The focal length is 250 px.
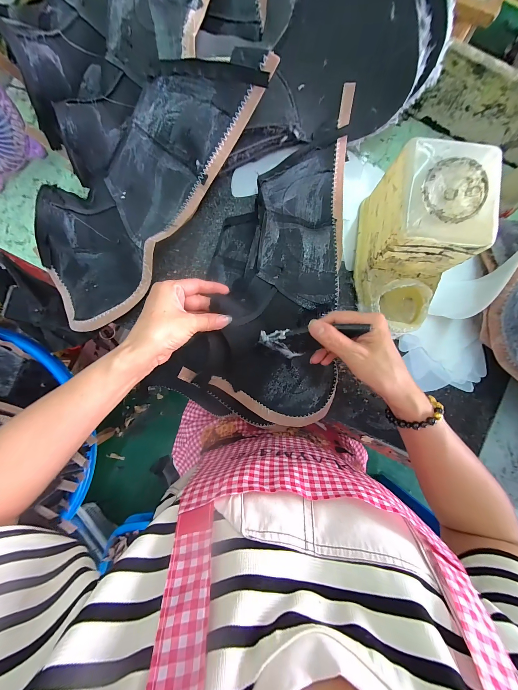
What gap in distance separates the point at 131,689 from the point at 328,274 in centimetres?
38.2

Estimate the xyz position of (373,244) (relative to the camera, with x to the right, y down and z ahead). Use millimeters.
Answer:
(151, -133, 324)

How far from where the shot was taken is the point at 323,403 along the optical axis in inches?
13.31

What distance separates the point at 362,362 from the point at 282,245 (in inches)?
7.73

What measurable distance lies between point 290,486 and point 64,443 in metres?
0.21

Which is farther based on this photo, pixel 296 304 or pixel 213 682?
pixel 296 304

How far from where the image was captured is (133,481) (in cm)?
109.3

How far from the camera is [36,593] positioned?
0.17 m

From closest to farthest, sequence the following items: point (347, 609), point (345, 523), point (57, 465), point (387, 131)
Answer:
point (347, 609) < point (345, 523) < point (57, 465) < point (387, 131)

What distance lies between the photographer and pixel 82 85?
333 mm

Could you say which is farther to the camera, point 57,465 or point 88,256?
point 88,256

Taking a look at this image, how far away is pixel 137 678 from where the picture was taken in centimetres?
12.7

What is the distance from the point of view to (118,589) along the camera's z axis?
0.518 feet

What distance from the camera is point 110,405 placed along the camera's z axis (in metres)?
0.25

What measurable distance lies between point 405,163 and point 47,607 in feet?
1.62

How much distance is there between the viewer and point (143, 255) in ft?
1.14

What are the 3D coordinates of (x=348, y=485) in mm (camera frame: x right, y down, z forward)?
(80, 124, 218)

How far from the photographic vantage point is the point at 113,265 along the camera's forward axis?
0.37m

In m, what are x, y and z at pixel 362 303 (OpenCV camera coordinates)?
(0.150, -0.060, 0.354)

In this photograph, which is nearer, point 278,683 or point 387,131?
point 278,683

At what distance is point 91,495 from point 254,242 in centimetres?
126.8

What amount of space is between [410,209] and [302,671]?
1.199 ft

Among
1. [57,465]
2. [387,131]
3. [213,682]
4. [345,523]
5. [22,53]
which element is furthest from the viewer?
[387,131]
